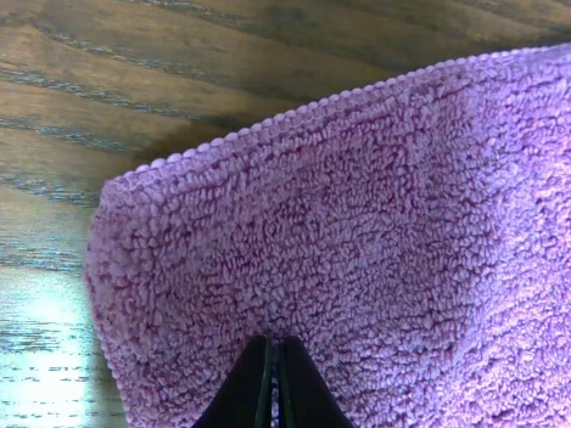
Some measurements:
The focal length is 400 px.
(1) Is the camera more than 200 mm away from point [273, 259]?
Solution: No.
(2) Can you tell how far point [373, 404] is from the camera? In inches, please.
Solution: 3.9
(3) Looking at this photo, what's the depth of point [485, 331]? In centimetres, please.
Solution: 10.4
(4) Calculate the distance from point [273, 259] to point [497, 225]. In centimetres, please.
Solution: 5.8
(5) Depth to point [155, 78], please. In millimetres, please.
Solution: 86
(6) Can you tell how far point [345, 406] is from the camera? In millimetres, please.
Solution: 99
